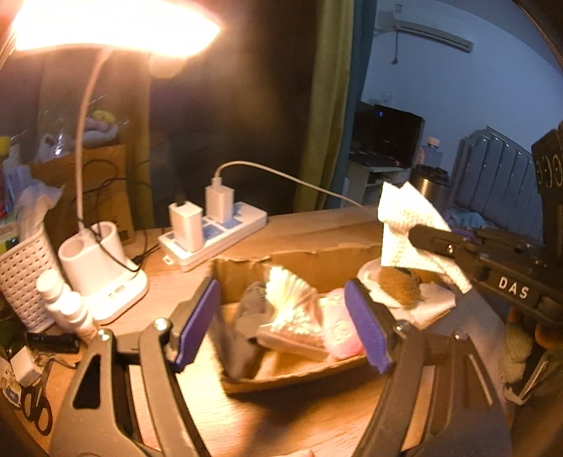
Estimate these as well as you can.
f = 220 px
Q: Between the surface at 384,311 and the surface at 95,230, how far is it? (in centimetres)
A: 31.0 centimeters
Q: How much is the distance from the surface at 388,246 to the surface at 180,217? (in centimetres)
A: 23.5 centimeters
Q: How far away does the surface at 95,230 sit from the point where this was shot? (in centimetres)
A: 20.2 centimeters
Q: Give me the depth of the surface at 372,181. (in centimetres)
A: 118.0 centimeters
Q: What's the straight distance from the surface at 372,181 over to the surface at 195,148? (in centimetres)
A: 99.9 centimeters
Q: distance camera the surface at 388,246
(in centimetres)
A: 16.4 centimeters
